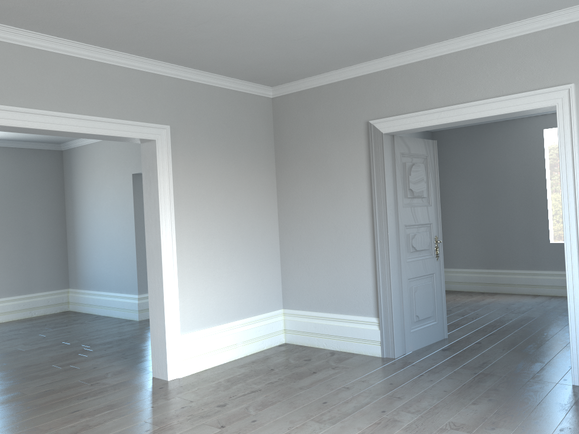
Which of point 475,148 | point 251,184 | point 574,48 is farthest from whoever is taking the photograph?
point 475,148

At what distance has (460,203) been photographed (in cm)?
852

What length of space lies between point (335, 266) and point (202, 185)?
1.53 m

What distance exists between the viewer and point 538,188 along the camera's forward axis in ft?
25.4

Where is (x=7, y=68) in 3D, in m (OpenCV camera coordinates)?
(-1.94, -1.02, 3.60)

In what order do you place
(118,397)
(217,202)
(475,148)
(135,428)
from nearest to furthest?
(135,428)
(118,397)
(217,202)
(475,148)

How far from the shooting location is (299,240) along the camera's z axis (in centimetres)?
552

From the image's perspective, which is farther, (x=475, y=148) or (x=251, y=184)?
(x=475, y=148)

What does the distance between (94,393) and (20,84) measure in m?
2.45

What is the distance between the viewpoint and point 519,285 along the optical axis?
7944 millimetres

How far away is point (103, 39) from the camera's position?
12.8ft

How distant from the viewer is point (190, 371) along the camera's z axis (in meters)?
4.65

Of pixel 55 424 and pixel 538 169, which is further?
pixel 538 169

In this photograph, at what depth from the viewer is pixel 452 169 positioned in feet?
28.2

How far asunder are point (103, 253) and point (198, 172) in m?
3.82

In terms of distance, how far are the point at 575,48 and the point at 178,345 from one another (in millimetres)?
3913

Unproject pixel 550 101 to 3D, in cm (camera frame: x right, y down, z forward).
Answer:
(194, -86, 390)

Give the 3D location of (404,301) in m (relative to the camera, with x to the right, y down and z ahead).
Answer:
(1.09, 0.80, 4.96)

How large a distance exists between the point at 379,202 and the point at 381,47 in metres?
1.38

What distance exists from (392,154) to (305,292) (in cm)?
169

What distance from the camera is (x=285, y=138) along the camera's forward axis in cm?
559

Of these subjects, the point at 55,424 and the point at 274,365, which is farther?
the point at 274,365

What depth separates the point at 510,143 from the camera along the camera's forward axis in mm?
7980
